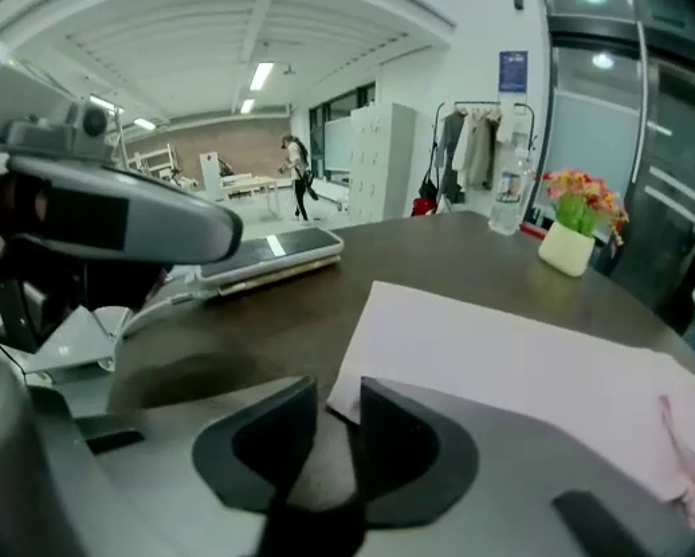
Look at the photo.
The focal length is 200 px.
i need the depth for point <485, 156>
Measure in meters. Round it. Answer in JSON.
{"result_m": 1.5}
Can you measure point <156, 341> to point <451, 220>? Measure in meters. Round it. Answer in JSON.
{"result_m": 0.6}
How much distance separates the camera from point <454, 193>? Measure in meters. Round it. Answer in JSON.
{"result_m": 2.0}
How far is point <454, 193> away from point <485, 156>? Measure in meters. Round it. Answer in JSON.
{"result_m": 0.6}
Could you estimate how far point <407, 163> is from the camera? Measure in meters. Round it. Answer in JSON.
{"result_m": 2.6}
